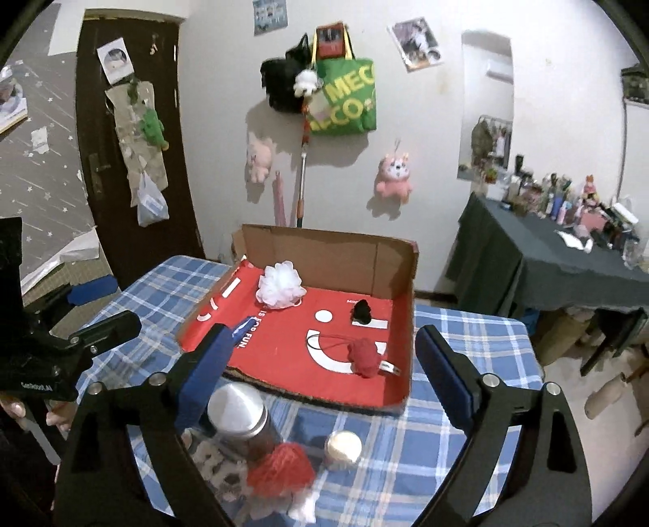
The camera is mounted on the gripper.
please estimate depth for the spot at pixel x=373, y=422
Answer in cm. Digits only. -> 28.4
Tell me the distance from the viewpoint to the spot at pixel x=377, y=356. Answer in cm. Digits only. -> 34.7
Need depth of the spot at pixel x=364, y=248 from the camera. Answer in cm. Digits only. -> 46.1
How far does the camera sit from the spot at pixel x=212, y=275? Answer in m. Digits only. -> 0.590
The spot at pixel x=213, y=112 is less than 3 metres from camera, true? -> Yes.
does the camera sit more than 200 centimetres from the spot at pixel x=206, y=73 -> No.
